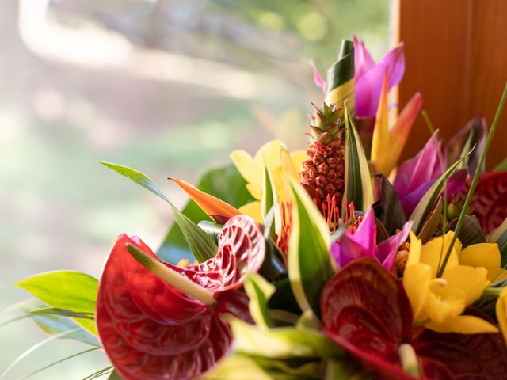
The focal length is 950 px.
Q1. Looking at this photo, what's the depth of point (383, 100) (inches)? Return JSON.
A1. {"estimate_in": 35.6}

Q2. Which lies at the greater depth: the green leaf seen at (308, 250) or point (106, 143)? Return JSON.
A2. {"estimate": "point (106, 143)"}

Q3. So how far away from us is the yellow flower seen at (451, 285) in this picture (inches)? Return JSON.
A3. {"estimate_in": 29.0}

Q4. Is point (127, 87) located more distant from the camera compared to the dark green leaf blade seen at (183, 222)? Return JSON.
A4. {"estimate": true}

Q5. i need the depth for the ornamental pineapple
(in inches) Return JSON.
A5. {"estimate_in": 33.0}

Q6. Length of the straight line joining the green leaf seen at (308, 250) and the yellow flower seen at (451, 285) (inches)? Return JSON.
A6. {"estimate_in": 4.8}

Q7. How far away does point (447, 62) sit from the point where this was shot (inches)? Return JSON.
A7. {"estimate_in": 44.5}

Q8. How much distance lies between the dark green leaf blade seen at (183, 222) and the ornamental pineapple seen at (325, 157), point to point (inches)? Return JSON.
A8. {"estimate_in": 5.4}

